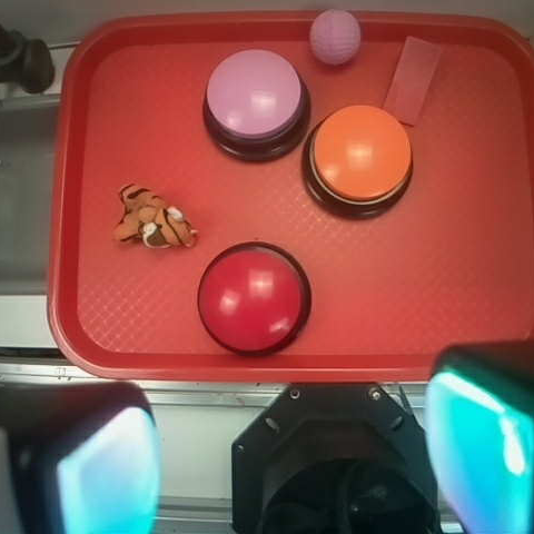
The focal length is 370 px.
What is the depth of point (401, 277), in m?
0.289
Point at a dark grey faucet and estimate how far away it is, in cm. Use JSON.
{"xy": [10, 58], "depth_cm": 26.9}
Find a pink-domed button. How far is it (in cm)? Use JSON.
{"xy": [255, 102], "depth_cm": 26.3}
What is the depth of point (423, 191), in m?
0.294
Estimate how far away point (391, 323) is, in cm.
28.6
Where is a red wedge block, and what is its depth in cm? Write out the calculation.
Location: (413, 81)
Endpoints: (394, 75), (428, 86)
Size in the image = √((428 - 394)² + (86 - 75)²) = 36 px
True size ≈ 2.9 cm
Depth = focal length · true size / size in the image = 370 · 2.9 / 36 = 29.8 cm
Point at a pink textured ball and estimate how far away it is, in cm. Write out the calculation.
Location: (335, 37)
Endpoints: (309, 37), (361, 37)
Size in the image = 361 - 309 = 52 px
True size ≈ 4.0 cm
Depth = focal length · true size / size in the image = 370 · 4.0 / 52 = 28.5 cm
